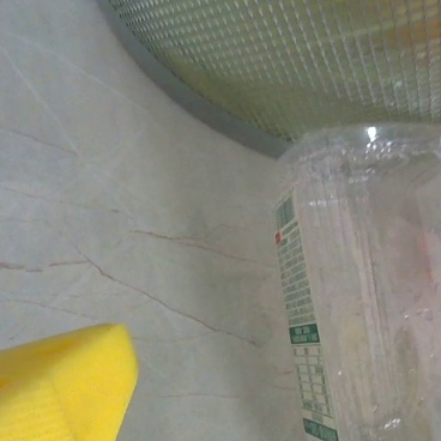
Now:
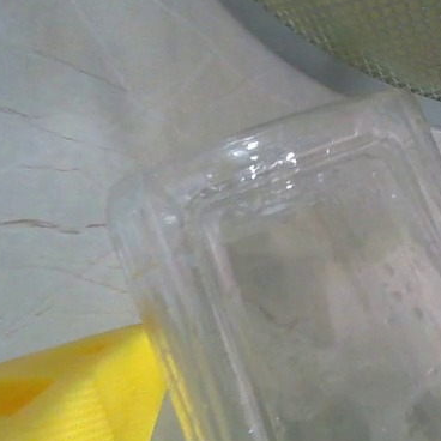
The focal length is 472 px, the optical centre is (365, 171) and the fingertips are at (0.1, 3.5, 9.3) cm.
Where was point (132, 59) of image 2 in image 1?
[81, 129]
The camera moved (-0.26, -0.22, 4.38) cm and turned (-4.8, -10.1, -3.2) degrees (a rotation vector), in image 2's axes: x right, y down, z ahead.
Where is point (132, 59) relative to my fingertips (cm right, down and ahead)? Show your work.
Same point in image 1: (81, 129)
Lens distortion: small
With the camera's turn undone = (81, 129) rotated by (4.8, 10.1, 3.2) degrees = (185, 81)
Disparity in x = 185 - 132 = 53 px
Pixels from centre = 185 - 365 = -180 px
Depth = (focal length * move right - pixels from centre * move ahead) / disparity = (472 * (-0.26) - (-180) * 4.38) / 53 = (-122.72 - (-788.4)) / 53 = 665.68 / 53 = 12.6 cm
Right of the camera = (x - centre x) * depth / focal length = (132 - 365) * 12.6 / 472 = -6.2 cm
Down from the camera = (y - centre y) * depth / focal length = (59 - 171) * 12.6 / 472 = -3.0 cm
From the fingertips = (right, down, depth) - fingertips = (-6.2, -3.0, 12.6) - (0.1, 3.5, 9.3) = (-6.3, -6.5, 3.3) cm
Between the fingers? no
